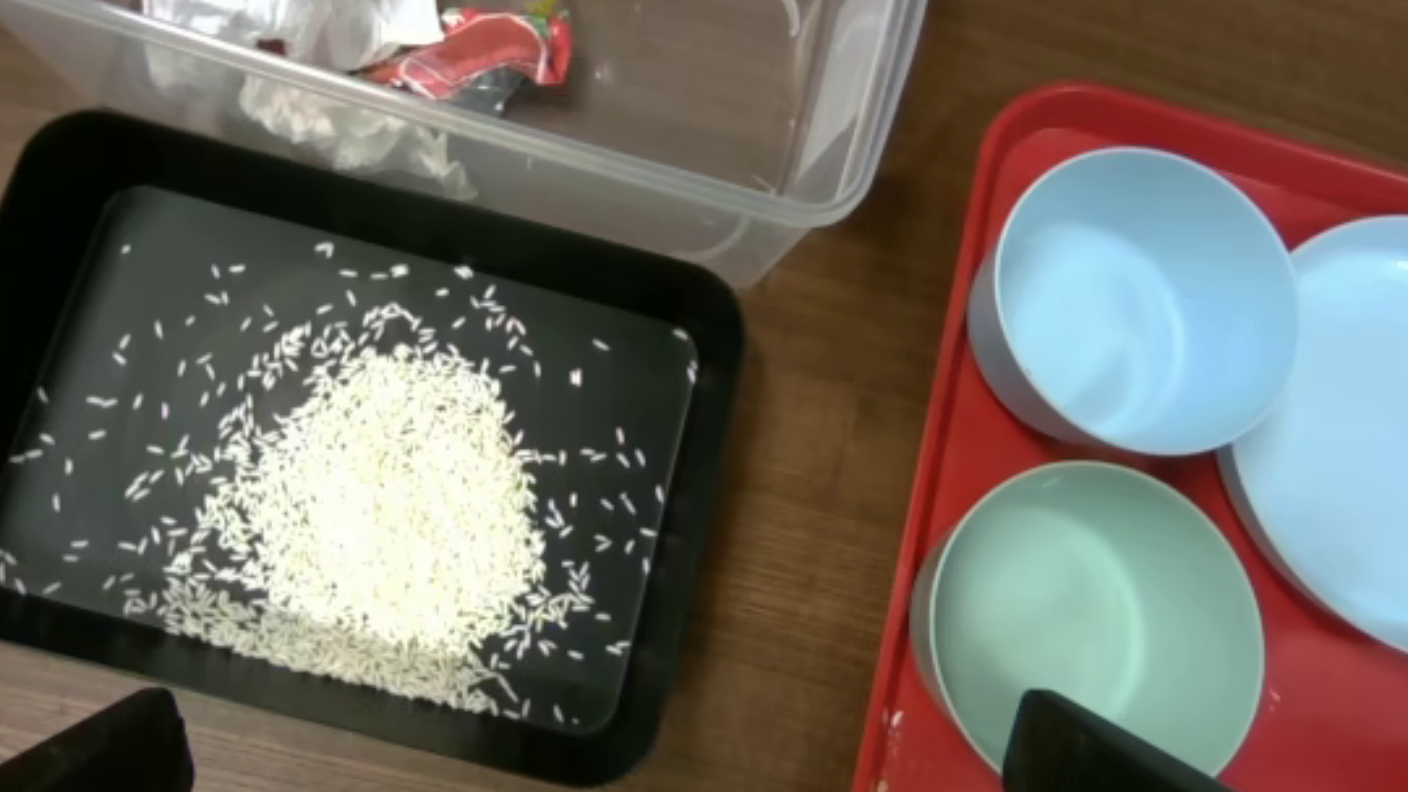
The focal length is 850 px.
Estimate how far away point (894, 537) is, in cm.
34.2
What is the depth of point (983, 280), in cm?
32.4
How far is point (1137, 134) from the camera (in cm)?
37.6
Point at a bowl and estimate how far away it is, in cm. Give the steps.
Position in the image: (1135, 309)
Edge pixels: (979, 275), (1296, 325)
Apparent size = √((1296 - 979)² + (325 - 275)²) = 321 px
Real size ≈ 12.4 cm
Depth = focal length · real size / apparent size = 850 · 12.4 / 321 = 32.8 cm
